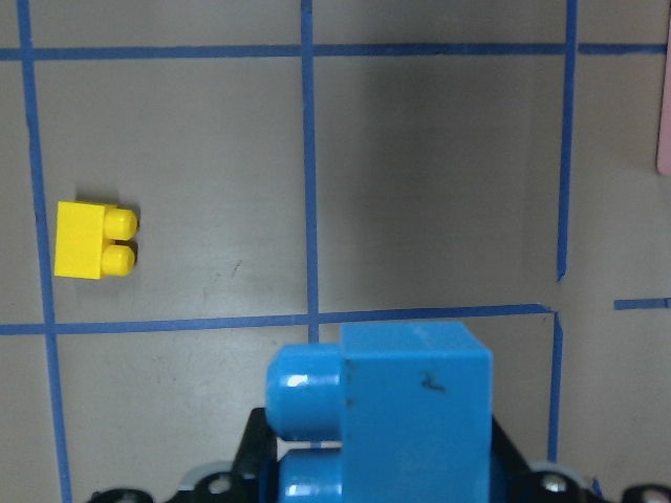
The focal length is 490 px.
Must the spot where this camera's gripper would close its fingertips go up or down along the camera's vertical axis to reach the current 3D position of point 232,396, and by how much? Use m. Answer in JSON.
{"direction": "down", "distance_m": 0.079}

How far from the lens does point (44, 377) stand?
45.0 centimetres

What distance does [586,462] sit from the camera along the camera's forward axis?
49.9 cm

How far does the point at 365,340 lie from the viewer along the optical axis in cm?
12.7

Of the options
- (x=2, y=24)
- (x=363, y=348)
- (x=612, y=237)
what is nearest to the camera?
(x=363, y=348)

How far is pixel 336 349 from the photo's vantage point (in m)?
0.132

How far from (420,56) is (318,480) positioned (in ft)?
1.326

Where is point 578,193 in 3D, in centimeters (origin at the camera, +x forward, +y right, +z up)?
(46.3, 22.8, 5.7)

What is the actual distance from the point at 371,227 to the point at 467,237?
0.092 m

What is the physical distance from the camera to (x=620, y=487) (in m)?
0.506

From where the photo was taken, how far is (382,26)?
0.431 m

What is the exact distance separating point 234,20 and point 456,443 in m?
0.412

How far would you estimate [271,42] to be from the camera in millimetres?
426

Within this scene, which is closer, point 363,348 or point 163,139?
point 363,348

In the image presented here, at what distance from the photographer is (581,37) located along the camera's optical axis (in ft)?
1.455

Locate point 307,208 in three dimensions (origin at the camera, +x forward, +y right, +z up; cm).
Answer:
(44.7, -2.8, 4.2)

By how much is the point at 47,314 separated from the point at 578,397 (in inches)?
20.36

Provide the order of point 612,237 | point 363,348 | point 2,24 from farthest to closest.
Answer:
point 612,237, point 2,24, point 363,348

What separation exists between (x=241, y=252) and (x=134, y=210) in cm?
10.2

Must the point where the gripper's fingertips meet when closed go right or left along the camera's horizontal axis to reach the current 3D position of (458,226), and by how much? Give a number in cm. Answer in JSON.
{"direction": "right", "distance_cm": 10.1}

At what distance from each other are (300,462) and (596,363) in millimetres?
456

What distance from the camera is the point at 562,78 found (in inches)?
17.61

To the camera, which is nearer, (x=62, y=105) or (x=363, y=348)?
(x=363, y=348)

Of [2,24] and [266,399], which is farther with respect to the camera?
[2,24]

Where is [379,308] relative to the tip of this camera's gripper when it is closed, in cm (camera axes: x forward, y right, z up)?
(30.4, 2.6, 0.5)

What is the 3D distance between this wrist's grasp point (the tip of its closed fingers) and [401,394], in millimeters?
51

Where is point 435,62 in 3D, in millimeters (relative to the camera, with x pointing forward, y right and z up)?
(438, 88, 172)
